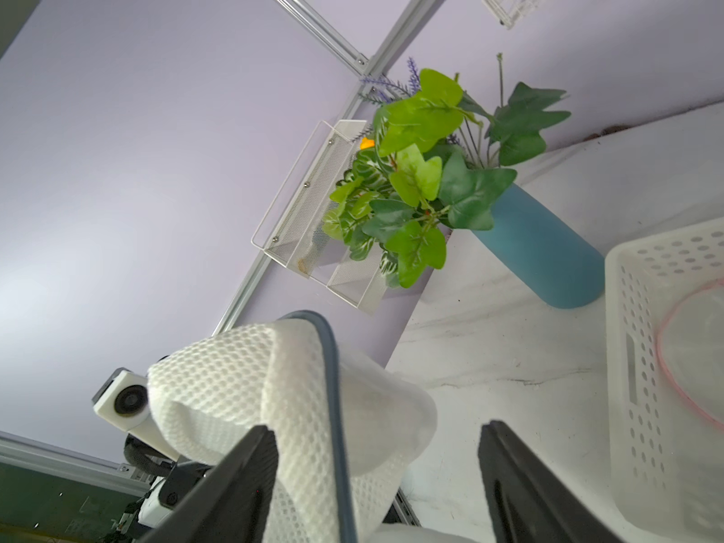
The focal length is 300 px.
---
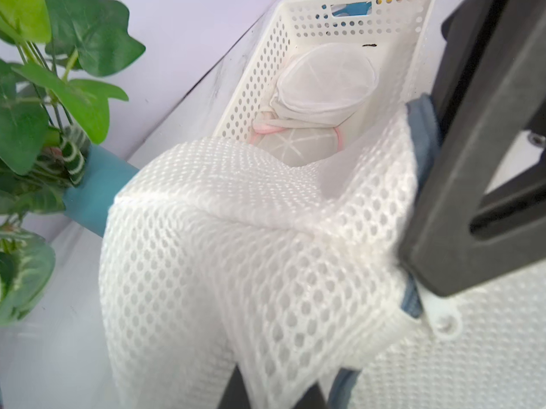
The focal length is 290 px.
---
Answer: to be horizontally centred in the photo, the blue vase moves right.
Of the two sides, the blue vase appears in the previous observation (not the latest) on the right.
